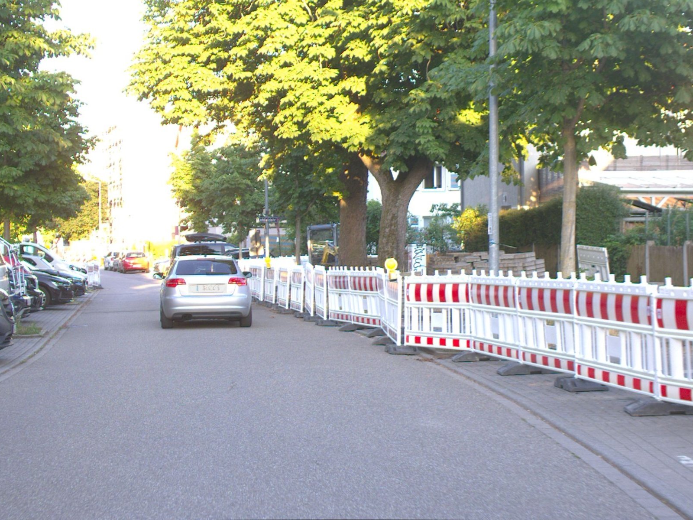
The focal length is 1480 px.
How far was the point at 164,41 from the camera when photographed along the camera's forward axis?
40916mm

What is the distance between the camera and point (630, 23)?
19671mm

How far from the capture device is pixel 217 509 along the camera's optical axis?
8154mm

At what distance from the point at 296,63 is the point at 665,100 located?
18.6m

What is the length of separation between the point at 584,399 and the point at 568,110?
769 centimetres

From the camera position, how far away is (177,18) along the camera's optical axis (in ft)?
137

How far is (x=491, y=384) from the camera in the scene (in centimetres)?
1584

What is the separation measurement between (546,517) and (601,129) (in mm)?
13051

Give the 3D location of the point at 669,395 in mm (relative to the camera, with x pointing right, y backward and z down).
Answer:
(2798, -12875, 1167)

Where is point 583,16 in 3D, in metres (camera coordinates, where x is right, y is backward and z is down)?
(3.37, -21.11, -3.44)

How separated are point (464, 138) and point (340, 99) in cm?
317

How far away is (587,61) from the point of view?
20.7 metres

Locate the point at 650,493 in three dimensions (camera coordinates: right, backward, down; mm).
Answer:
(1852, -9061, 1414)

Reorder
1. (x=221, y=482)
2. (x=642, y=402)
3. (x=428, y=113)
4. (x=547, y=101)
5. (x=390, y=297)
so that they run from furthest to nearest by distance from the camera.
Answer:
(x=428, y=113) → (x=390, y=297) → (x=547, y=101) → (x=642, y=402) → (x=221, y=482)

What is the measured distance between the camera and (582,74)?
2040cm

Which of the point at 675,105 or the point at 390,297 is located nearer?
the point at 675,105

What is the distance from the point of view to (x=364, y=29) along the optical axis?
34.9 m

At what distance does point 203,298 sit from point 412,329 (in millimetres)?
7298

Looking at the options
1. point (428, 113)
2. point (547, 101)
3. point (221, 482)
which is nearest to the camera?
point (221, 482)

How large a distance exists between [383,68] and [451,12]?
639 cm

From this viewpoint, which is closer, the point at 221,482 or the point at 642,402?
the point at 221,482

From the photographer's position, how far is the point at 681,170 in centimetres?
4648

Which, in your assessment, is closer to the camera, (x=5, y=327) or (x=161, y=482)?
(x=161, y=482)
